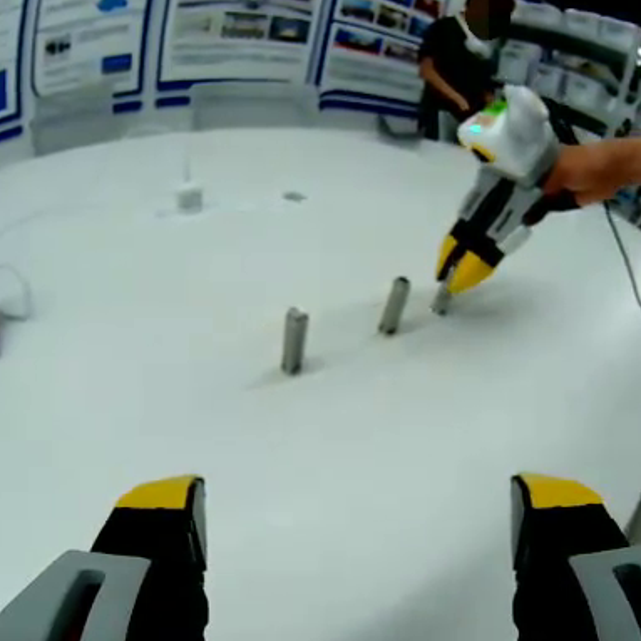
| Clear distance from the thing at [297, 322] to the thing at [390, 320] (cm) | 8.5 |
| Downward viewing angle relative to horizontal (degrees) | 40 |
